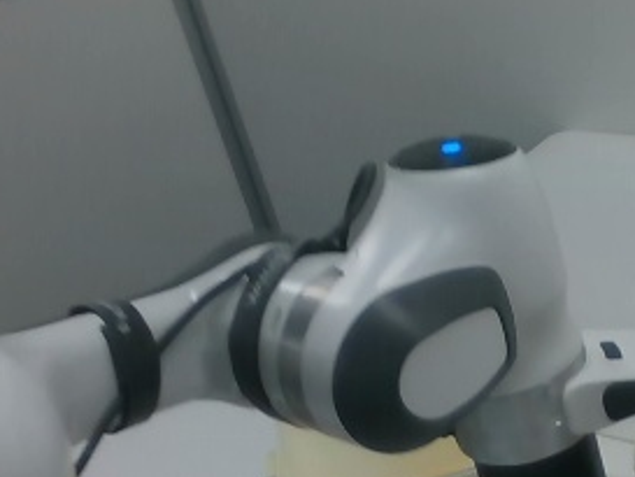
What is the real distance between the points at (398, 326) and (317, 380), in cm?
4.9
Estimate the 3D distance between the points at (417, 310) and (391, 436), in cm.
6.5
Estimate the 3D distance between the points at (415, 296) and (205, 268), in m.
0.138
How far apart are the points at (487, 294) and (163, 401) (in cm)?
18.0
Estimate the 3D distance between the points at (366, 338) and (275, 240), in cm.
12.4
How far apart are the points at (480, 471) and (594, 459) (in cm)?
6.7
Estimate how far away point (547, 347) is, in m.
0.770
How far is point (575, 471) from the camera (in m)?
0.816
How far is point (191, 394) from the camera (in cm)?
75.7
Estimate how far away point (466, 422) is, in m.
0.793
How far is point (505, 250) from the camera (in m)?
0.731
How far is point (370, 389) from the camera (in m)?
0.684
